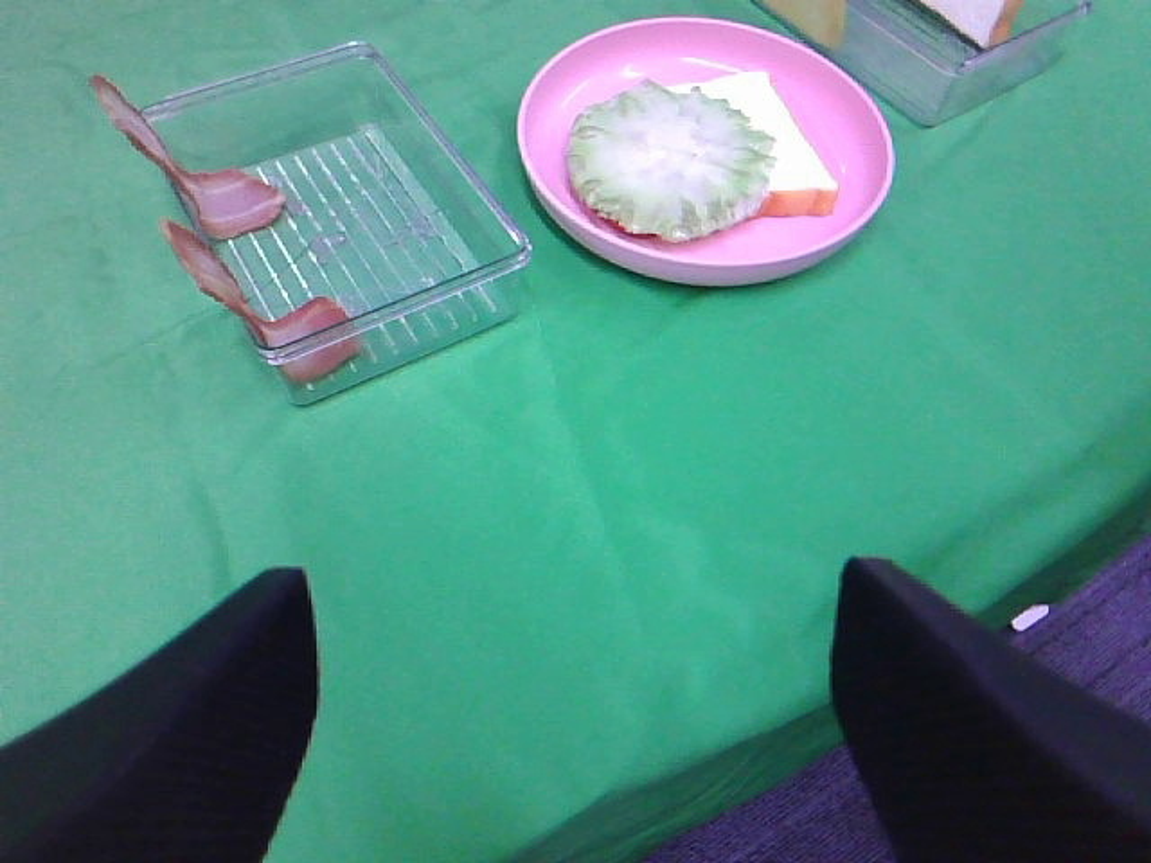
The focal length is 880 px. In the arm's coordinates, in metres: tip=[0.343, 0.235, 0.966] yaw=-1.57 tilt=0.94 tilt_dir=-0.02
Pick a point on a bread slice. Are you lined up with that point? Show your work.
Bread slice: pixel (804, 189)
Going straight down, the gripper lands at: (533, 844)
Gap right in the image ≈ 0.139 m
Gap up in the image ≈ 0.320 m
Image right, in the arm's axes = (cos(yaw), sin(yaw)) = (cos(-1.57), sin(-1.57)) = (0.001, -1.000)
Image up, in the arm's axes = (-sin(yaw), cos(yaw)) = (1.000, 0.001)
Move = gap right × image right + gap up × image up = 0.139 × (0.001, -1.000) + 0.320 × (1.000, 0.001) = (0.320, -0.139) m
Target = tip + move = (0.343, 0.235) + (0.320, -0.139) = (0.663, 0.096) m
Length of the move = √(0.320² + (-0.139)²) = 0.349 m
Lined up (within 0.02 m)? 0.349 ≥ 0.02, so no
